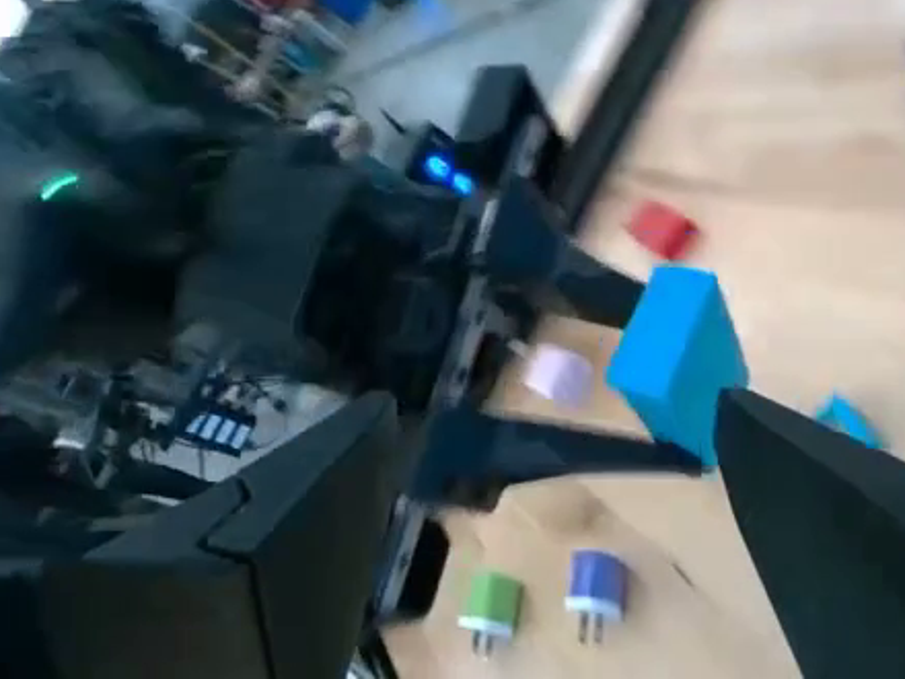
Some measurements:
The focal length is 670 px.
Input: If the gripper's fingertips can travel only 0.026 meters, is the blue block @ (679,361) within reach?
A. No
B. Yes
Output: A
Input: Is the small red block @ (661,227) farther from the camera than the blue block @ (679,361)? Select farther if so, closer if not.
A. farther
B. closer
Output: A
Input: To land on the blue block @ (679,361), should the small red block @ (661,227) move up or down on screen?
A. up
B. down
Output: B
Input: Along the horizontal axis, is the end effector left of the small red block @ (661,227)?
A. No
B. Yes
Output: B
